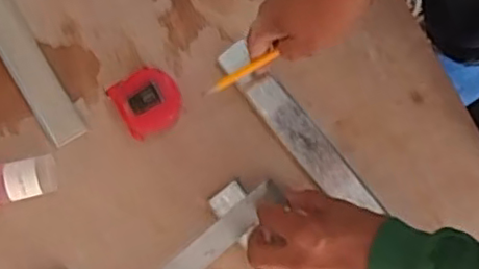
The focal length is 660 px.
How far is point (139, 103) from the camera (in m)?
0.629
